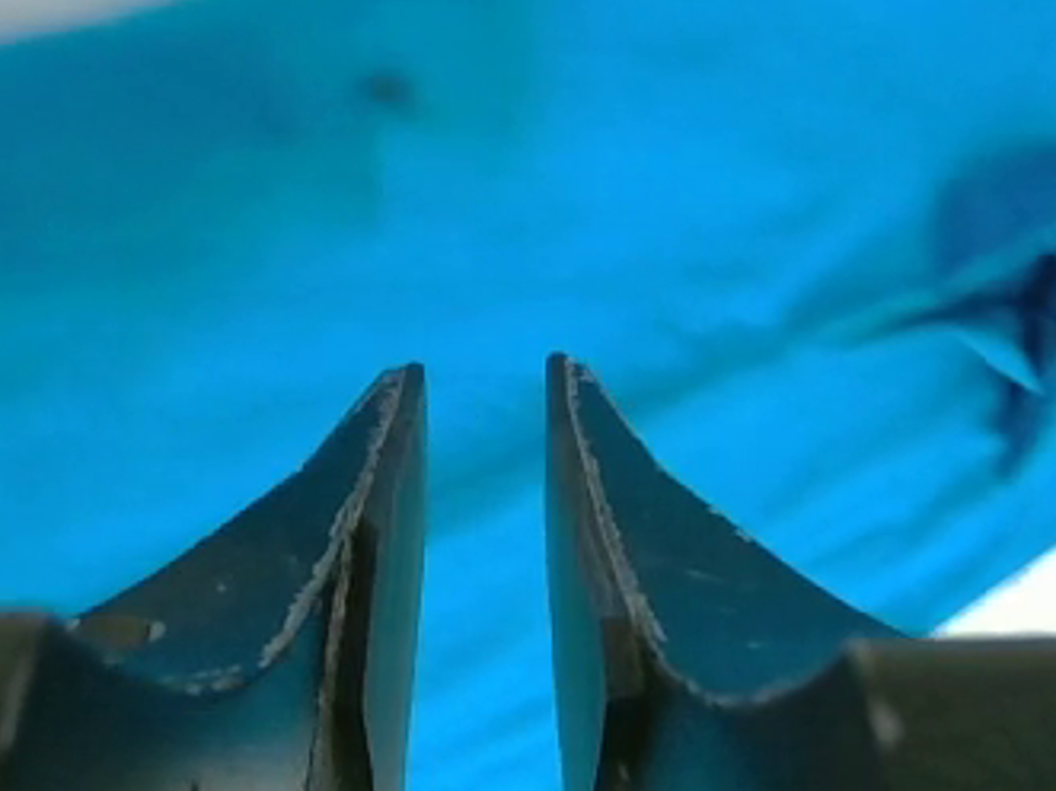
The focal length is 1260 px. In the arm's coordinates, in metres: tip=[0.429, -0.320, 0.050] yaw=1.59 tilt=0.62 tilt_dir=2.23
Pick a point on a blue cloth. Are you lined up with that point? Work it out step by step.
Blue cloth: at (974, 148)
Spot straight below the gripper: (352, 254)
Error right in the picture ~ 0.123 m
Error up in the picture ~ -0.011 m (measured parallel to the ground, though from here the point appears above the landing spot)
Picture right, in the arm's axes = (cos(yaw), sin(yaw)) = (cos(1.59), sin(1.59)) = (-0.019, 1.000)
Picture up, in the arm's axes = (-sin(yaw), cos(yaw)) = (-1.000, -0.019)
Move = error right * picture right + error up * picture up = 0.123 * (-0.019, 1.000) + (-0.011) * (-1.000, -0.019) = (0.009, 0.123) m
New position = tip + move = (0.429, -0.320) + (0.009, 0.123) = (0.438, -0.197) m
Length of the move = sqrt(0.009**2 + 0.123**2) = 0.123 m
Lined up (within 0.02 m)? 0.123 >= 0.02, so no
